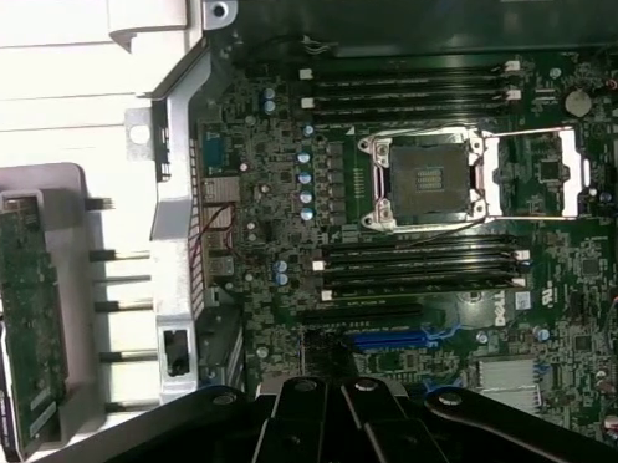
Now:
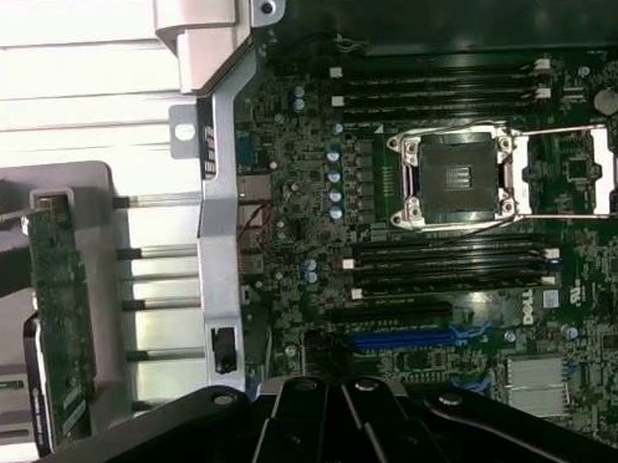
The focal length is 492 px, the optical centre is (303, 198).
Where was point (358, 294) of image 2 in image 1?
[328, 295]
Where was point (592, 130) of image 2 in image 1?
[560, 131]
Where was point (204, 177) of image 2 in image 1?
[160, 179]
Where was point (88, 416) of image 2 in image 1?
[58, 417]
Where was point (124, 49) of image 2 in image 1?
[97, 50]
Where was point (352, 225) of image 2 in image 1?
[323, 227]
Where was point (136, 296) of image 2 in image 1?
[109, 298]
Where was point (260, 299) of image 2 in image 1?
[232, 300]
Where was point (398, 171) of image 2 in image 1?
[369, 172]
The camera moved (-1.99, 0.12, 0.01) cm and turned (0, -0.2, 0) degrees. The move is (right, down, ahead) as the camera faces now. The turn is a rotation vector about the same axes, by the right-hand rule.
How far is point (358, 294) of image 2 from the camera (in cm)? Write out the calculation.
Same point in image 1: (328, 295)
Lens distortion: small
Without the rotation = (328, 295) rotated by (0, 0.2, 0) degrees = (330, 295)
Shift in x = 330 - 358 = -28 px
Pixels from centre = 330 - 303 = 27 px
Depth = (focal length × move right - pixels from centre × move ahead) / shift = (492 × (-1.99) - 27 × 0.01) / (-28) = (-979.08 - 0.27) / (-28) = -979.35 / (-28) = 35.0 cm
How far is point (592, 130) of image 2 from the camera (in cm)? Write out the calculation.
Same point in image 1: (560, 131)
Lens distortion: small
Without the rotation = (560, 131) rotated by (0, 0.2, 0) degrees = (562, 131)
Shift in x = 562 - 592 = -30 px
Pixels from centre = 562 - 303 = 259 px
Depth = (focal length × move right - pixels from centre × move ahead) / shift = (492 × (-1.99) - 259 × 0.01) / (-30) = (-979.08 - 2.59) / (-30) = -981.67 / (-30) = 32.7 cm
